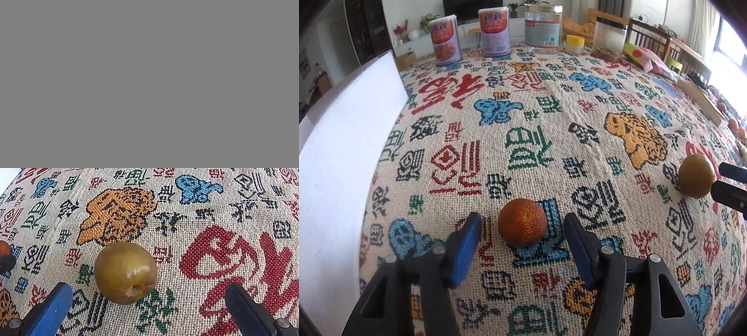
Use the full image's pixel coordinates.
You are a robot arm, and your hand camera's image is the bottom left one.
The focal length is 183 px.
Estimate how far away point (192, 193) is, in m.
0.213
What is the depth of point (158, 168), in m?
0.251
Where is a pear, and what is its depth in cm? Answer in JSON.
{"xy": [126, 272], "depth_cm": 11.9}
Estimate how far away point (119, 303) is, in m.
0.129
